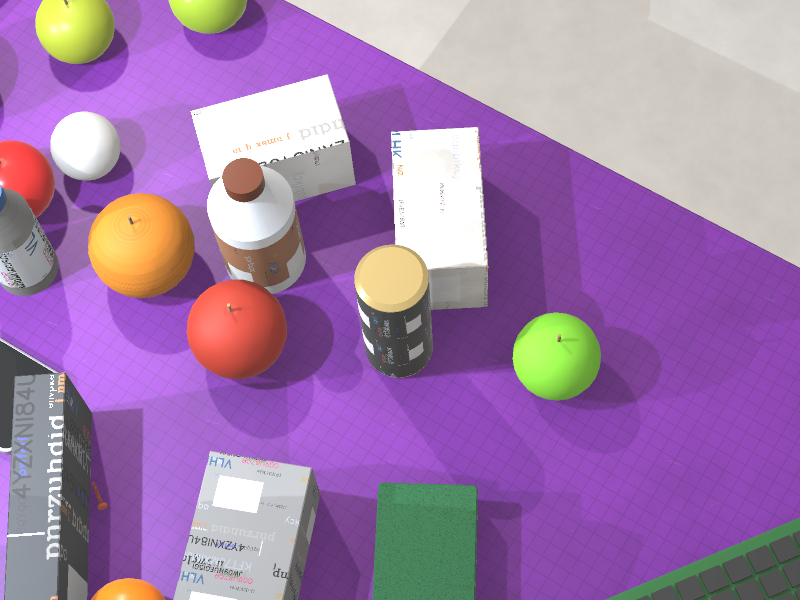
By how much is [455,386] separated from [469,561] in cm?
15.3

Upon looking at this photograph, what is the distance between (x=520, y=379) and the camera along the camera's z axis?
1.146 m

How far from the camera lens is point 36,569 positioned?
3.420ft

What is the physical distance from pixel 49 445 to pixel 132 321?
16.2 centimetres

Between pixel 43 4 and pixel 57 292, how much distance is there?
250 mm

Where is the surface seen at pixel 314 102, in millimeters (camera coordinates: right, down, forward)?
(-68, -157, 1206)

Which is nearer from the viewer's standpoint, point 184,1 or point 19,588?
point 19,588

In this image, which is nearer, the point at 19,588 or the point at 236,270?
the point at 19,588

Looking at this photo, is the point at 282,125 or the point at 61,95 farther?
the point at 61,95

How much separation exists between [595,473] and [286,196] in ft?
1.028

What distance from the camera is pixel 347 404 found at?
46.26 inches

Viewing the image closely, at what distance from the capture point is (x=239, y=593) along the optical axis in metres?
1.050

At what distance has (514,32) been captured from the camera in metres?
2.139

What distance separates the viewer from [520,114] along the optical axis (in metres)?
2.083

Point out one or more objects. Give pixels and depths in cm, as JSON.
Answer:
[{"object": "bottle", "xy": [257, 225], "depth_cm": 112.4}, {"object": "ball", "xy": [85, 146], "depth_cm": 122.1}]

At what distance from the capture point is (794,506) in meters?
1.126

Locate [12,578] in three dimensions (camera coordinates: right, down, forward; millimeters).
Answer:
(-267, 192, 1041)

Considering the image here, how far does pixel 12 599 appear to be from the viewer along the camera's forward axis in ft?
3.394
